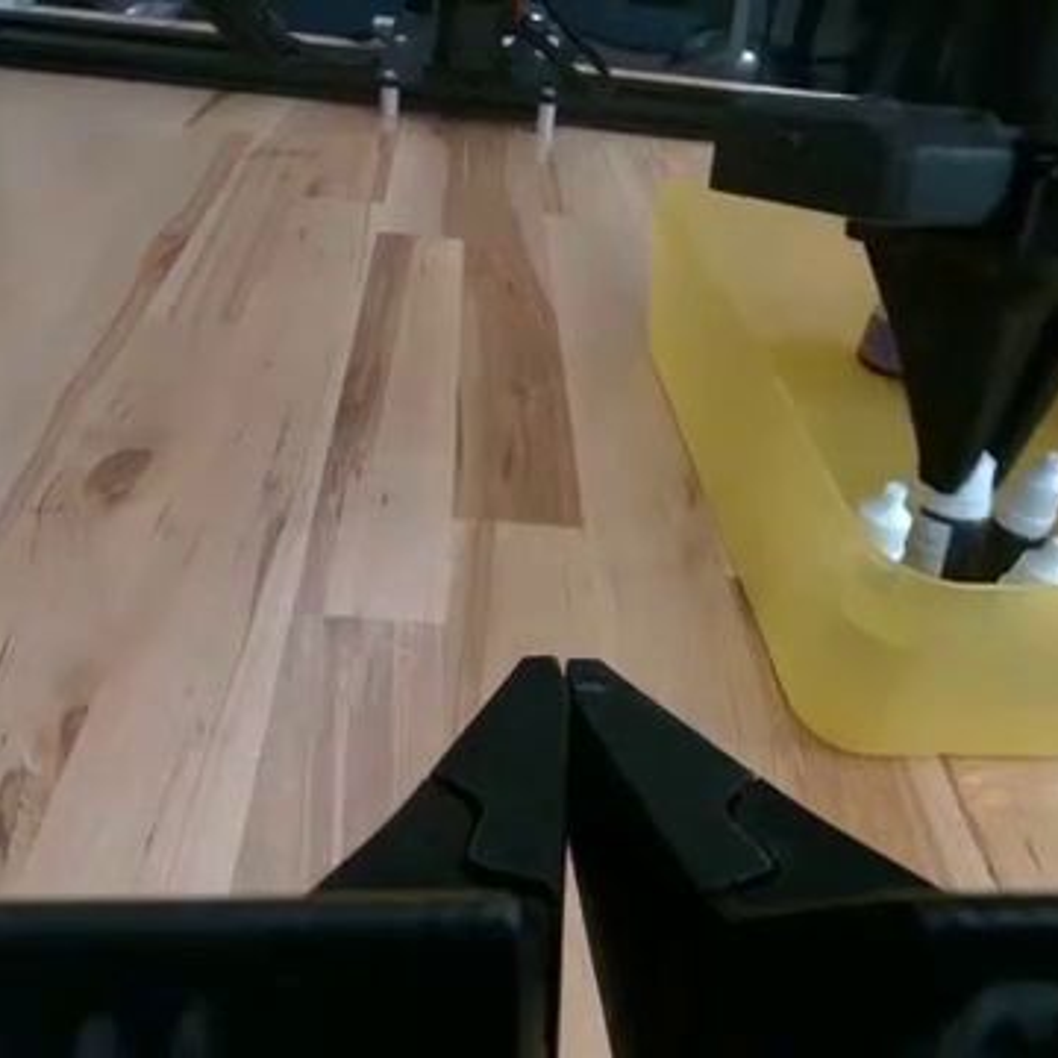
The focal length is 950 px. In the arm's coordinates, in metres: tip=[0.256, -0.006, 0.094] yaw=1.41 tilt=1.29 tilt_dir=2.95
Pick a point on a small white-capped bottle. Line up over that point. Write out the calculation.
Small white-capped bottle: at (897, 518)
Going straight down, the gripper lands: below the picture
Gap right in the picture: about 0.114 m
Gap up in the picture: about 0.132 m
Picture right, in the arm's axes = (cos(yaw), sin(yaw)) = (cos(1.41), sin(1.41)) = (0.160, 0.987)
Picture up, in the arm's axes = (-sin(yaw), cos(yaw)) = (-0.987, 0.160)
Move = gap right * picture right + gap up * picture up = 0.114 * (0.160, 0.987) + 0.132 * (-0.987, 0.160) = (-0.112, 0.134) m
New position = tip + move = (0.256, -0.006) + (-0.112, 0.134) = (0.144, 0.128) m
Distance to move = sqrt((-0.112)^2 + 0.134^2) = 0.175 m
Lined up before the move (within 0.02 m)? 0.175 >= 0.02, so no
